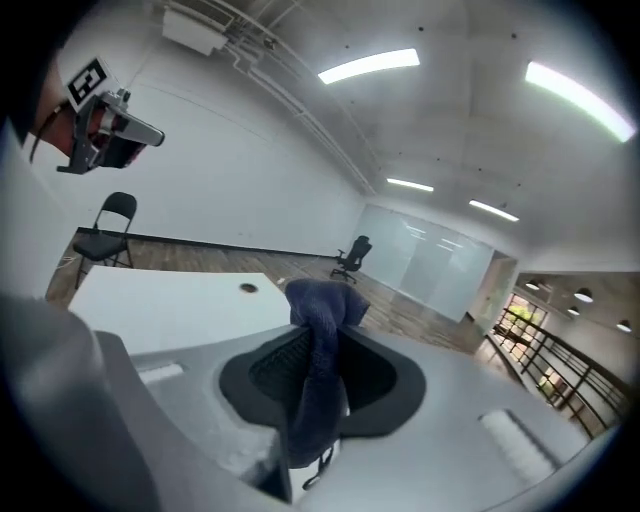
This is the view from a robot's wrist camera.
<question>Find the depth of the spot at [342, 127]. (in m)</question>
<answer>2.833 m</answer>
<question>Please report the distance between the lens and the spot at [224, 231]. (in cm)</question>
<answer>228.3 cm</answer>
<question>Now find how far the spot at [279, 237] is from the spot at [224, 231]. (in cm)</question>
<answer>114.9 cm</answer>
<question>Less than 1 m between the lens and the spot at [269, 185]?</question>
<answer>no</answer>
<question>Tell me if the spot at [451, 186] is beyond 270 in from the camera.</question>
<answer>no</answer>
